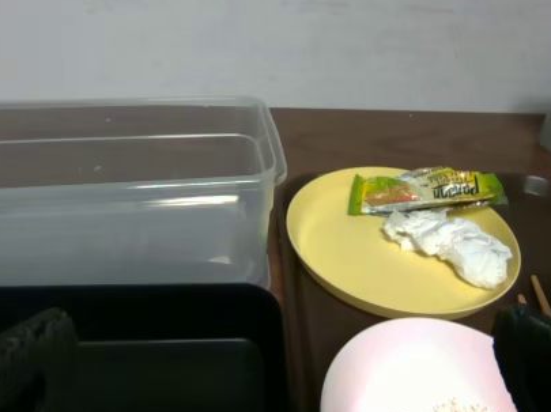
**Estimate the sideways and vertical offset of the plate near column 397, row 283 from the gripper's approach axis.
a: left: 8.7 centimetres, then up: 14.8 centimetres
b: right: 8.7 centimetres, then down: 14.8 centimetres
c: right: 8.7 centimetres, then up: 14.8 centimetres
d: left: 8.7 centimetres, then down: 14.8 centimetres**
b

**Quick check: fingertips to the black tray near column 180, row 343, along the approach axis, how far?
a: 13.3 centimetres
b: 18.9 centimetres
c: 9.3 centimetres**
a

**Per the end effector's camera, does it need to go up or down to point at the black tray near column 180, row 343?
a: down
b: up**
a

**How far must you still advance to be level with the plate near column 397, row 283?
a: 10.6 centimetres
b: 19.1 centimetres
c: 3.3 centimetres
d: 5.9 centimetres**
b

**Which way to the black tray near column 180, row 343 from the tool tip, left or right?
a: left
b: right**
a

